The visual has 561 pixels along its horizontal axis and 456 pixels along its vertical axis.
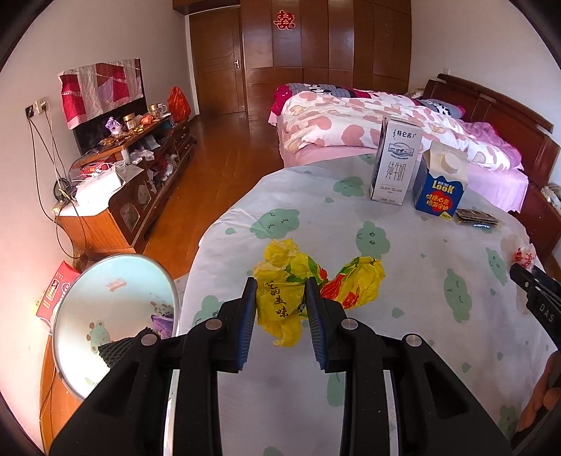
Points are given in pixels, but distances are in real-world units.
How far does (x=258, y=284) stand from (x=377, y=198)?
263 mm

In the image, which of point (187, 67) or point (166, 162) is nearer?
point (166, 162)

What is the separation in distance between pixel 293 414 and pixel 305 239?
187mm

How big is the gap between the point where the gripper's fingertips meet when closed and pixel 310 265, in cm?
2.3

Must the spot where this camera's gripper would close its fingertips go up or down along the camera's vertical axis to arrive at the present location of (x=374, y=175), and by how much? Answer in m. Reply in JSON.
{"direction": "up", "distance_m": 0.118}

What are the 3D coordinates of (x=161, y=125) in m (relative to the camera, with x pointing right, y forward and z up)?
(-0.949, 1.390, 0.843)

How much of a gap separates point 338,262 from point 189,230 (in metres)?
1.12

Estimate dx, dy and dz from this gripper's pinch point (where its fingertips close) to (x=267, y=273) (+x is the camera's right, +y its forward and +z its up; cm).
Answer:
(-0.7, -0.4, 0.9)

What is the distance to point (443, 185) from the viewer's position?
25.5cm

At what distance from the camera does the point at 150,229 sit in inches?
46.50

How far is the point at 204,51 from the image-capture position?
2.54m

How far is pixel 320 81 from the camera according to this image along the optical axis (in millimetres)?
2637

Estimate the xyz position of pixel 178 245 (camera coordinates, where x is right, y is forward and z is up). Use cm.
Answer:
(-56.0, 109.1, -8.0)

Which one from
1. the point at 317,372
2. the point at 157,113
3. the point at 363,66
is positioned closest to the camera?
the point at 317,372

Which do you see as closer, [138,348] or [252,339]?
[138,348]

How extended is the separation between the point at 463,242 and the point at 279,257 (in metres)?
0.29

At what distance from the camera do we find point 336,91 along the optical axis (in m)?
1.44

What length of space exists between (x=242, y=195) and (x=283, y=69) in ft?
7.84

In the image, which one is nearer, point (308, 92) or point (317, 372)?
point (317, 372)

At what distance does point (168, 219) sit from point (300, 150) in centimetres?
92.6

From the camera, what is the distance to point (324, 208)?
29.4 cm

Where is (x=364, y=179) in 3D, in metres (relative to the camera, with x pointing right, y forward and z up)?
(0.148, 0.355, 0.090)

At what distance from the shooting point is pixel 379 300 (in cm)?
19.3

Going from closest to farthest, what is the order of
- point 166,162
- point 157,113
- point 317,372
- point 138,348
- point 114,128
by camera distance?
point 138,348 < point 317,372 < point 114,128 < point 157,113 < point 166,162

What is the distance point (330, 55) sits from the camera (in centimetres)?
233.0

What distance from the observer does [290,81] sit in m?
2.65

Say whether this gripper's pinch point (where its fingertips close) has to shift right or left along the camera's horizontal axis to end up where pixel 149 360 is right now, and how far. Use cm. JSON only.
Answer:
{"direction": "left", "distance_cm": 4.4}
